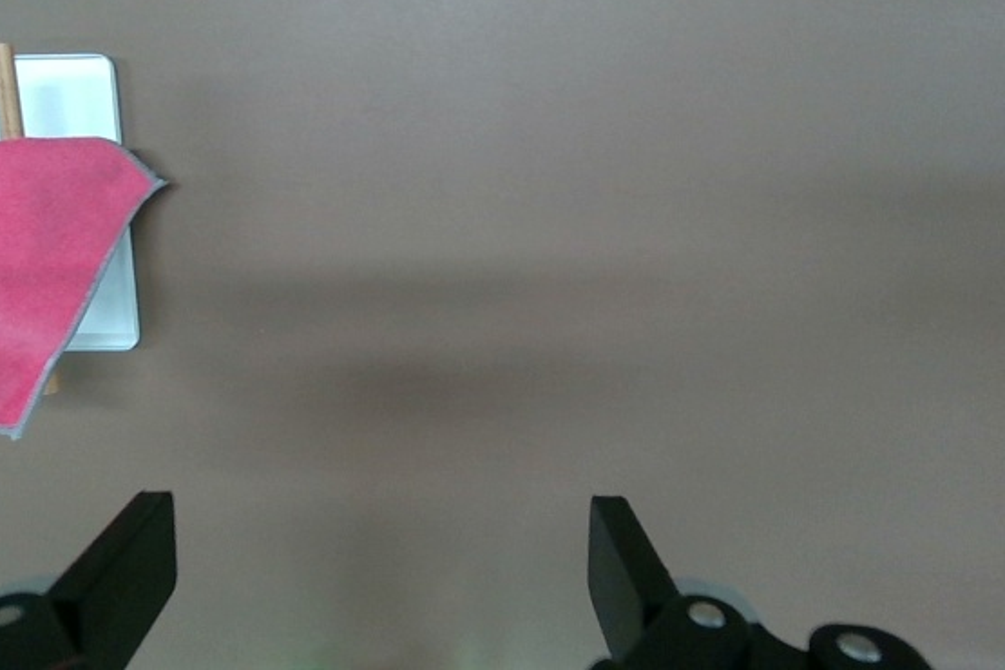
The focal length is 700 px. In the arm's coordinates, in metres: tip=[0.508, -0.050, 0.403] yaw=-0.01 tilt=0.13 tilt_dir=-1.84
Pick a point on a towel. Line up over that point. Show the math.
Towel: at (13, 225)
Spot straight below the gripper: (435, 211)
Error right in the image ~ -0.276 m
Error up in the image ~ 0.013 m
Image right, in the arm's axes = (cos(yaw), sin(yaw)) = (cos(-0.01), sin(-0.01)) = (1.000, -0.010)
Image up, in the arm's axes = (-sin(yaw), cos(yaw)) = (0.010, 1.000)
Move = error right * image right + error up * image up = -0.276 * (1.000, -0.010) + 0.013 * (0.010, 1.000) = (-0.276, 0.016) m
Goal = tip + move = (0.508, -0.050) + (-0.276, 0.016) = (0.232, -0.034) m
Length of the move = sqrt((-0.276)**2 + 0.016**2) = 0.276 m
Lined up before the move (within 0.02 m)? 0.276 >= 0.02, so no
